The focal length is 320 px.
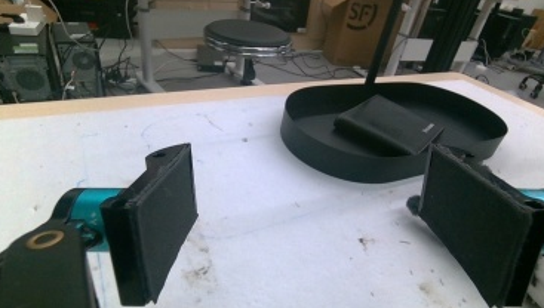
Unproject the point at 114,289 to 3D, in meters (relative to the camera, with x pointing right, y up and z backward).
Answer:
(-0.090, -0.078, -0.185)

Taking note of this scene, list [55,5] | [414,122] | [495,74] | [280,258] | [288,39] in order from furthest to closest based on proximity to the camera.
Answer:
[495,74], [55,5], [288,39], [414,122], [280,258]

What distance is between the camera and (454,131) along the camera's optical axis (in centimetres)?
42.2

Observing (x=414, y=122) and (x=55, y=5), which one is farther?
(x=55, y=5)

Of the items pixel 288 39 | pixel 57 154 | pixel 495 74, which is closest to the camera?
pixel 57 154

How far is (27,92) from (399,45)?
212.3 centimetres

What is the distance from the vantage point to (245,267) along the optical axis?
0.21m

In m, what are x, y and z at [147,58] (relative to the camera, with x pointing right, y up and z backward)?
(-0.642, 0.494, -1.685)

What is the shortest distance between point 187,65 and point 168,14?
1.850 ft

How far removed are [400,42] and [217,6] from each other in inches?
49.33

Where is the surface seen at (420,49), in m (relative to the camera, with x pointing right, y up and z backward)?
(1.056, 0.744, -2.268)

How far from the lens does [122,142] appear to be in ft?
1.00

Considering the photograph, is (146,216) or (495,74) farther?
(495,74)

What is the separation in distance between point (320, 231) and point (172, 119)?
0.672 ft

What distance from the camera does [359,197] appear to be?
0.28m

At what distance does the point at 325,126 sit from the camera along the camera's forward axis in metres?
0.38

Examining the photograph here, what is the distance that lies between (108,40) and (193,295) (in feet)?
7.90

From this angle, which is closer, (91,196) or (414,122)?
(91,196)

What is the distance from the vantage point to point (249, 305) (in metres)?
0.19

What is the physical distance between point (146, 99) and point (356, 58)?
8.246 ft

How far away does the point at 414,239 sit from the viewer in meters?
0.25

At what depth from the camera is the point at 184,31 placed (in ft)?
5.65

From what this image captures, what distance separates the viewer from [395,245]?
241 millimetres
